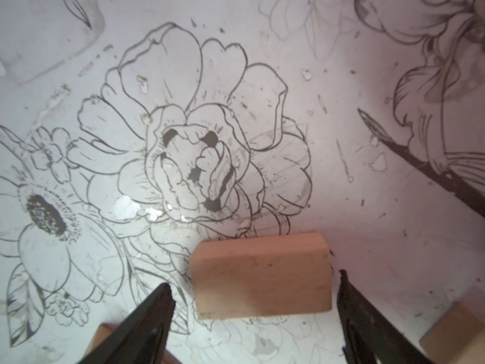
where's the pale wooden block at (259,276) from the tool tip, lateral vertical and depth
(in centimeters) right: 0.2; up: 1.4; back: 0.1
